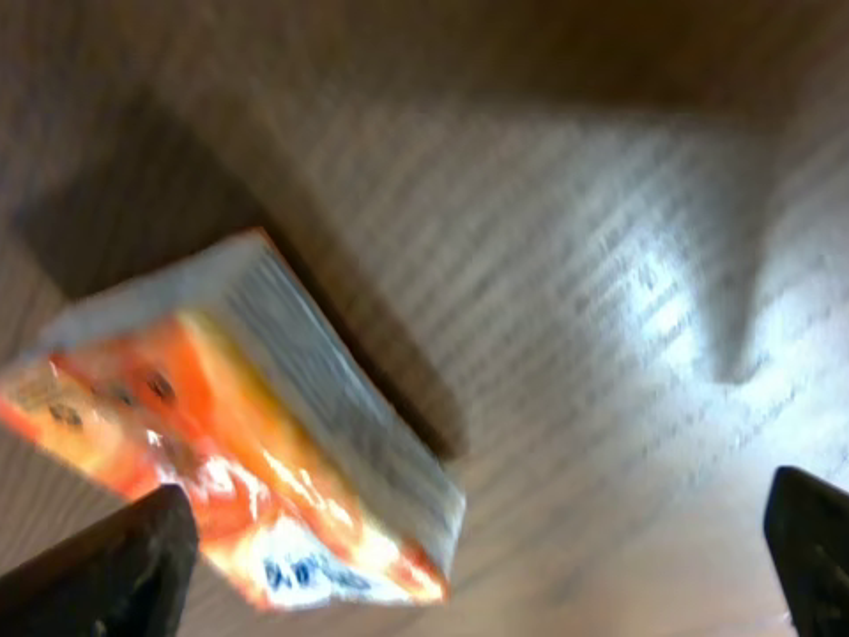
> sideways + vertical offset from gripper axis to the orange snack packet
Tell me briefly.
The move is 3.7 cm to the left and 3.0 cm up.
